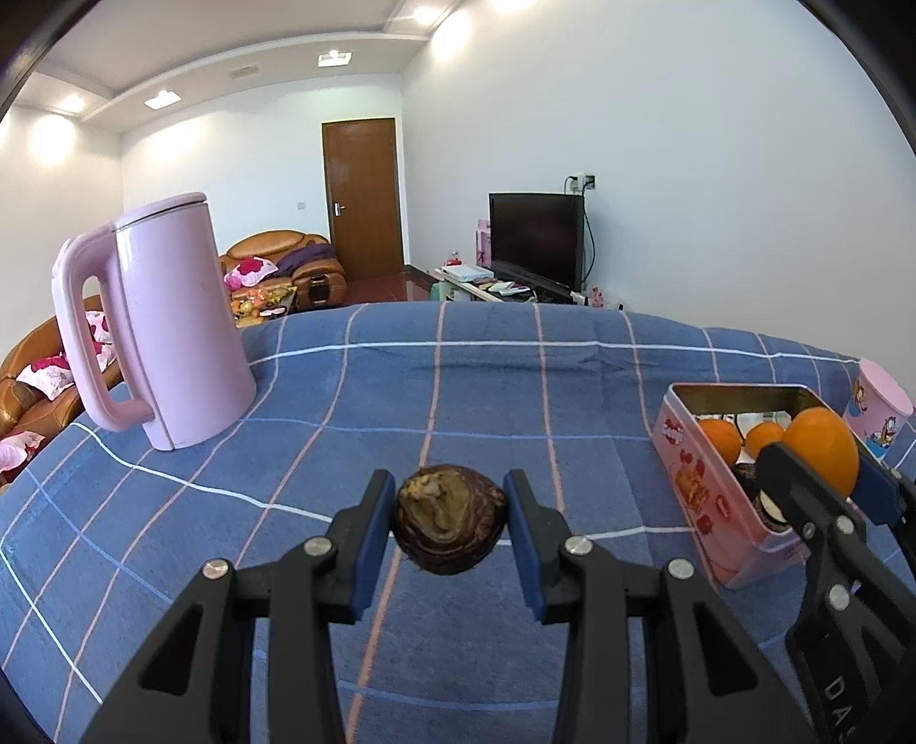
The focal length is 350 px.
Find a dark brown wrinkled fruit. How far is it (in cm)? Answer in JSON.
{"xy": [450, 510], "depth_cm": 10.2}
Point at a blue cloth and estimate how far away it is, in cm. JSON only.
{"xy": [548, 391], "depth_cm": 28.5}
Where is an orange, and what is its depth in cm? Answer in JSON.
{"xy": [720, 432], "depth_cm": 18.6}
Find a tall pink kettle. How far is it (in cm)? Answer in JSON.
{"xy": [160, 303], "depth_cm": 20.3}
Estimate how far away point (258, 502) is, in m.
0.200
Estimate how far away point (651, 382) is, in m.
0.275
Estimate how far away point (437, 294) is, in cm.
257.0
